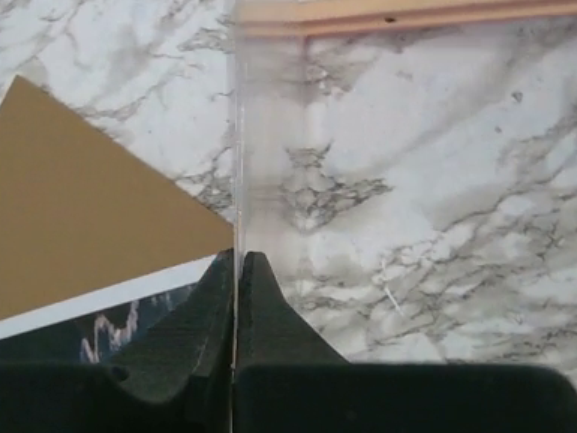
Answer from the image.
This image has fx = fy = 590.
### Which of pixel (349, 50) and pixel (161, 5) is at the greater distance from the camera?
pixel (161, 5)

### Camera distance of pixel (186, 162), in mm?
482 millimetres

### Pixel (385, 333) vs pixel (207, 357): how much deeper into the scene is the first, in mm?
330 millimetres

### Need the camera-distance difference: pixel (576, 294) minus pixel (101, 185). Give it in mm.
-137 millimetres

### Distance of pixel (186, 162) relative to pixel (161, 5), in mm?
147 millimetres

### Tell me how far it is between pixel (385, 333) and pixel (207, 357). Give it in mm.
345 millimetres

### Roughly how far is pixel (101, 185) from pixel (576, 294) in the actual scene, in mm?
378 millimetres

